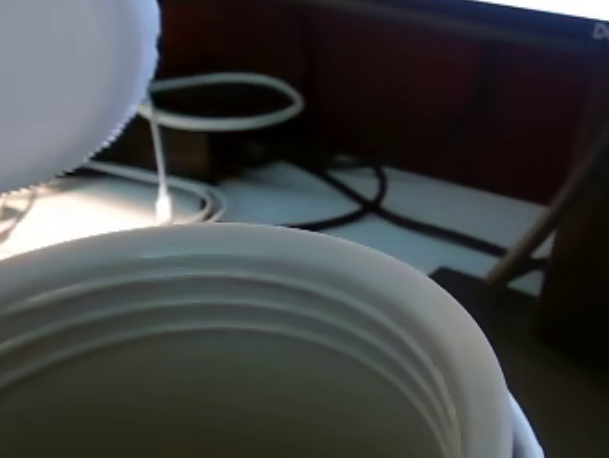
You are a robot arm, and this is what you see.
How far does the camera sit from pixel (574, 292)?
[a] 28.9 cm
[b] 47.7 cm
a

What is the distance between the camera and pixel (515, 364)?
[a] 29.2 cm
[b] 57.3 cm
a

How far does pixel (608, 280) lie from the point of view of this shot?
[a] 53.8 cm
[b] 75.4 cm
[c] 27.3 cm
[d] 38.3 cm
c

Pixel (428, 91): more than 24 cm from the lens or not?
[a] Yes
[b] No
a

Now determine: pixel (239, 30) or pixel (434, 193), which is farther from the camera?
[a] pixel (239, 30)
[b] pixel (434, 193)
a

What depth would a depth sensor at the camera report for pixel (515, 314)?
[a] 11.9 cm
[b] 33.7 cm
[c] 56.6 cm
[d] 20.0 cm
b

